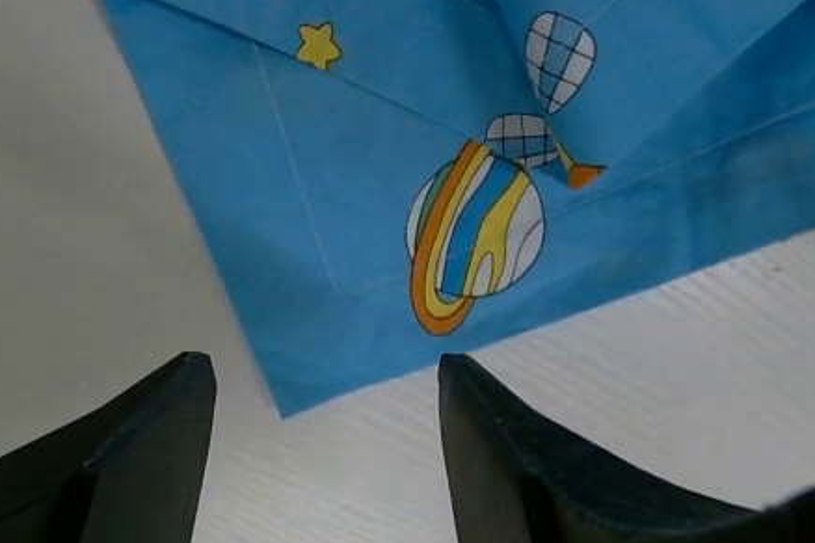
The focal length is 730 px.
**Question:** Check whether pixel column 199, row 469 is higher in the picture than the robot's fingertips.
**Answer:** no

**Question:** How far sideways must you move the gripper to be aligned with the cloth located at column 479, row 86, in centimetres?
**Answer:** 3.9 cm right

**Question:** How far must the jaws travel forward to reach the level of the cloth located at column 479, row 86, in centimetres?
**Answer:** 7.5 cm

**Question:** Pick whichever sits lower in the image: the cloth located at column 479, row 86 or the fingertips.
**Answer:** the fingertips

